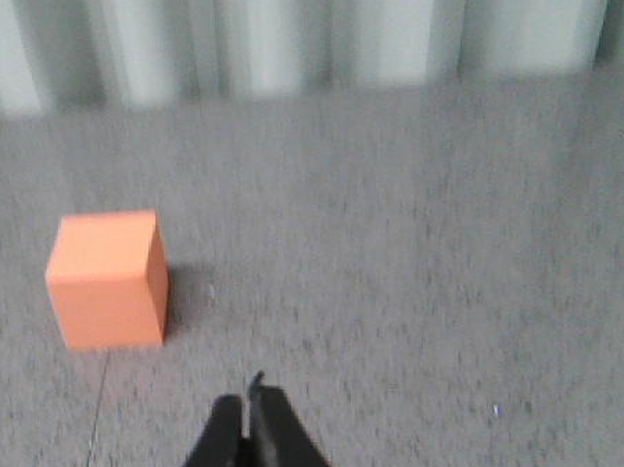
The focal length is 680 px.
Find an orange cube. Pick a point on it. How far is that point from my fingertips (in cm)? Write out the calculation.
Where the fingertips would meet: at (255, 442), depth ≈ 11.7 cm
Orange cube: at (106, 275), depth ≈ 39.1 cm
Forward = object depth - fingertip depth = 39.1 - 11.7 = 27.4 cm
Right of the fingertips ≈ -7.9 cm
Down from the fingertips ≈ -2.1 cm
Total distance = sqrt(forward^2 + right^2 + down^2) = sqrt(27.4^2 + (-7.9)^2 + (-2.1)^2) = 28.6 cm
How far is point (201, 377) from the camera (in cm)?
40.3
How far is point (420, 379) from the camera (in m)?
0.390
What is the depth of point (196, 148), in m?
0.608
